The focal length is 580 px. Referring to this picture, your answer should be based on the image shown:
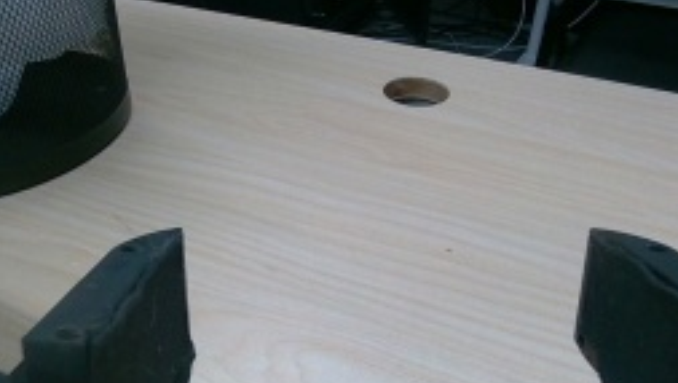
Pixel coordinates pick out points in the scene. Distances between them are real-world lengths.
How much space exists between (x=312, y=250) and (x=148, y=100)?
20.7cm

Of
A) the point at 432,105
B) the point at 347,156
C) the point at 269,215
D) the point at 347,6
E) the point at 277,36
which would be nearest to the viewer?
the point at 269,215

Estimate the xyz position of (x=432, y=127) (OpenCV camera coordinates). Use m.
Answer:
(0.064, -0.044, 0.404)

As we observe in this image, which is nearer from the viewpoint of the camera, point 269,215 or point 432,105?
point 269,215

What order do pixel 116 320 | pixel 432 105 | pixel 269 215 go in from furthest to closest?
pixel 432 105, pixel 269 215, pixel 116 320

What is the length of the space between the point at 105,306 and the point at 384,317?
8.00 inches

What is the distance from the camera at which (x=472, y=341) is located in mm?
252

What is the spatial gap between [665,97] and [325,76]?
259 mm

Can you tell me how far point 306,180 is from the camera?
35.1 centimetres

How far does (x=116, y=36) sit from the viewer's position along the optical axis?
38.3 cm

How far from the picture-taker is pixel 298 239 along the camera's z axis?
30.6cm

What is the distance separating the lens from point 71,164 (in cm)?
35.5

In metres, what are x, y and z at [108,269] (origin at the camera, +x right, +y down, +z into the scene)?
(-0.033, 0.011, 0.081)

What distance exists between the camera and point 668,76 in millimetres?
947

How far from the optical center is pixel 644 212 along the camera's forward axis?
12.97 inches

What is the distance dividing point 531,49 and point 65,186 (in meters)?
1.874

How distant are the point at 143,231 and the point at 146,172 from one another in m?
0.058

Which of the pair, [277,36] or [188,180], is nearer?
[188,180]

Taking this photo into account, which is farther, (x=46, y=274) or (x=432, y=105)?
(x=432, y=105)

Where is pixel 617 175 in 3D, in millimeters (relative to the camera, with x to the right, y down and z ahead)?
(171, -9, 361)

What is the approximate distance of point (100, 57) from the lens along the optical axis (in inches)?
14.31

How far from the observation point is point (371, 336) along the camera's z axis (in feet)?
0.834
